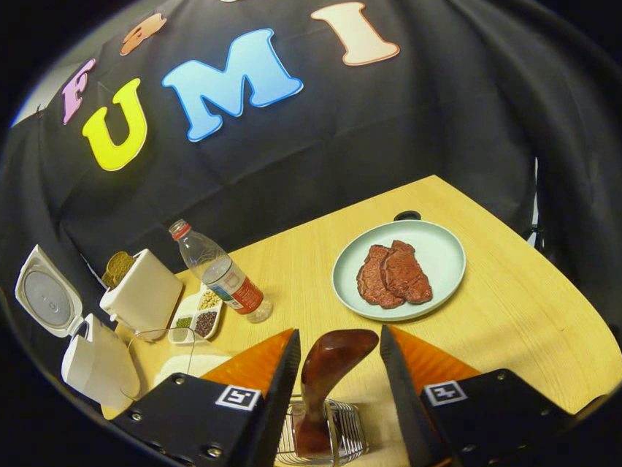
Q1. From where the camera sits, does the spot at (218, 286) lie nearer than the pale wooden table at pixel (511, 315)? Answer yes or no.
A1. no

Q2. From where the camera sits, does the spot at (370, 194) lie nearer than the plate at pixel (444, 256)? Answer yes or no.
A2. no

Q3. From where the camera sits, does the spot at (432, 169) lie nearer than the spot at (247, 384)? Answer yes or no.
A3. no

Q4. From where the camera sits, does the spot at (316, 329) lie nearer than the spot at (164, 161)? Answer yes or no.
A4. yes

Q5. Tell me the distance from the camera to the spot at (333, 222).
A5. roughly 539 mm

